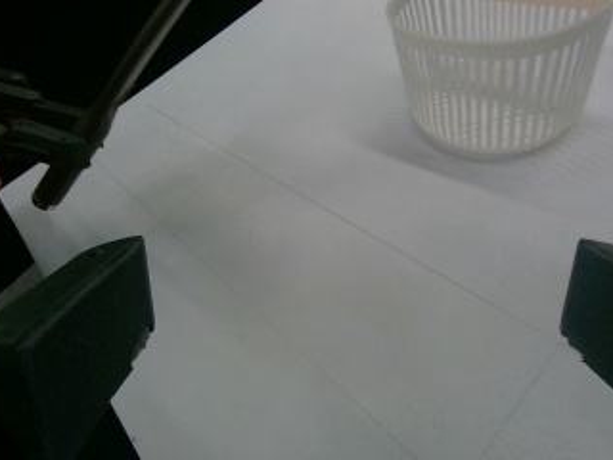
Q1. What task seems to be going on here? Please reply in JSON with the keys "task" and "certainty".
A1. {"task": "unclear, possibly picking something up or placing it on the table", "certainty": "low"}

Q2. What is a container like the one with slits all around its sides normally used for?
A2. It is normally used for holding or storing small items.

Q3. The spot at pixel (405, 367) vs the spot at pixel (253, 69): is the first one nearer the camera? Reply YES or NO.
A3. YES

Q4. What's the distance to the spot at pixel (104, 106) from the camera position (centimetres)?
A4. 24.5

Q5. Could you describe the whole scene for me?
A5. A pale surface with faint straight lines on it fills most of the view, and a white slatted basket stands at the upper right. Dark gripper jaws show at the left and right edges, and a dark rod-like object attached to some mechanism reaches in from the upper left. The area beyond the surface is very dark.

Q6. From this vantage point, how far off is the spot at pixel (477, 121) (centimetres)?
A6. 27.5

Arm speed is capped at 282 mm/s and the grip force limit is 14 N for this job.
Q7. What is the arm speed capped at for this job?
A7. 282 mm/s

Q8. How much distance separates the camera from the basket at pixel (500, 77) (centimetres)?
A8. 24.3

